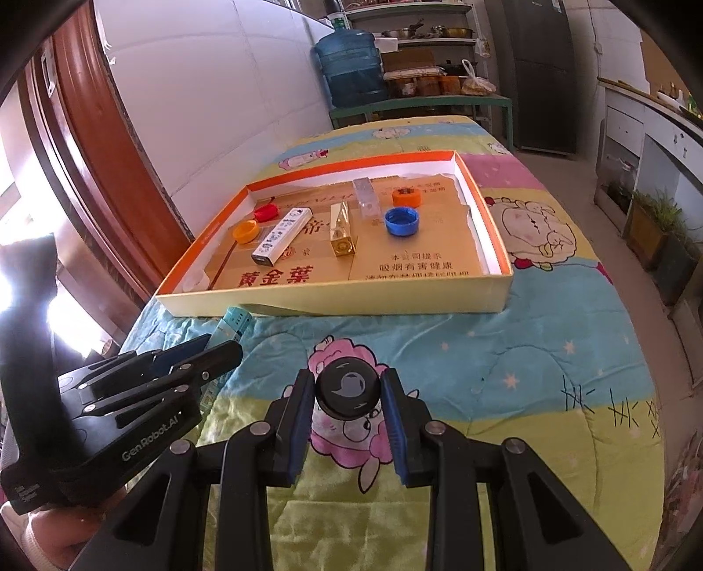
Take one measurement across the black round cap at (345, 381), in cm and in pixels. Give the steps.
Actual span ≈ 2.8 cm
Edge pixels: (338, 358), (357, 418)
Apparent span = √((357 - 338)² + (418 - 358)²) = 63 px
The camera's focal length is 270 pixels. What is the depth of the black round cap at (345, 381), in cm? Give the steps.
Distance = focal length · actual span / apparent span = 270 · 2.8 / 63 = 12.0 cm
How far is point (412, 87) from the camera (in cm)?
86.3
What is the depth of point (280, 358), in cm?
17.6
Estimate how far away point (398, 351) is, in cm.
15.7
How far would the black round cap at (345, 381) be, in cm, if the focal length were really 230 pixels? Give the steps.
Distance = focal length · actual span / apparent span = 230 · 2.8 / 63 = 10.2 cm
